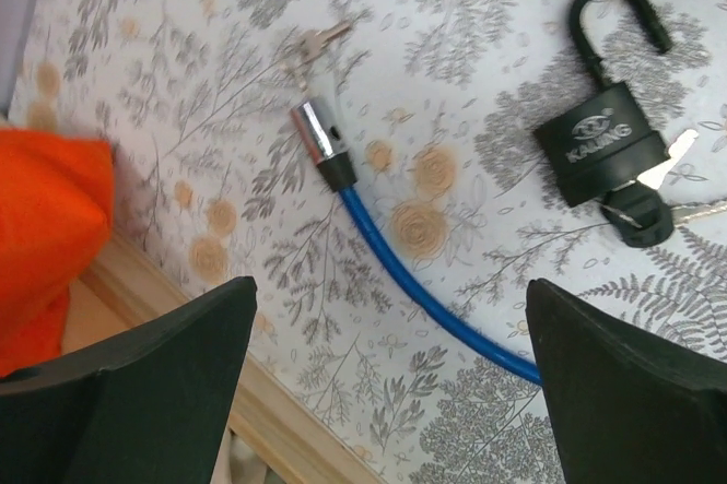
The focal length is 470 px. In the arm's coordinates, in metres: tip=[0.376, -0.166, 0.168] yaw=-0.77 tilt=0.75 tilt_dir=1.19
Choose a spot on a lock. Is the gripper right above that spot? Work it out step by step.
Lock: at (602, 145)
Going straight down, the gripper lands at: (478, 211)
Error right in the image: about 0.068 m
Error up in the image: about 0.042 m
Image right, in the arm's axes = (cos(yaw), sin(yaw)) = (cos(-0.77), sin(-0.77)) = (0.718, -0.696)
Image up, in the arm's axes = (-sin(yaw), cos(yaw)) = (0.696, 0.718)
Move = error right * image right + error up * image up = 0.068 * (0.718, -0.696) + 0.042 * (0.696, 0.718) = (0.078, -0.017) m
New position = tip + move = (0.376, -0.166) + (0.078, -0.017) = (0.454, -0.183) m
Length of the move = sqrt(0.078^2 + (-0.017)^2) = 0.080 m
Lined up (within 0.02 m)? 0.080 >= 0.02, so no
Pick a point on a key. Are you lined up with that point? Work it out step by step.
Key: at (316, 38)
Going straight down, the gripper lands at: (478, 211)
Error right in the image: about -0.109 m
Error up in the image: about 0.109 m
Image right, in the arm's axes = (cos(yaw), sin(yaw)) = (cos(-0.77), sin(-0.77)) = (0.718, -0.696)
Image up, in the arm's axes = (-sin(yaw), cos(yaw)) = (0.696, 0.718)
Move = error right * image right + error up * image up = -0.109 * (0.718, -0.696) + 0.109 * (0.696, 0.718) = (-0.002, 0.154) m
New position = tip + move = (0.376, -0.166) + (-0.002, 0.154) = (0.374, -0.012) m
Length of the move = sqrt((-0.002)^2 + 0.154^2) = 0.154 m
Lined up (within 0.02 m)? 0.154 >= 0.02, so no
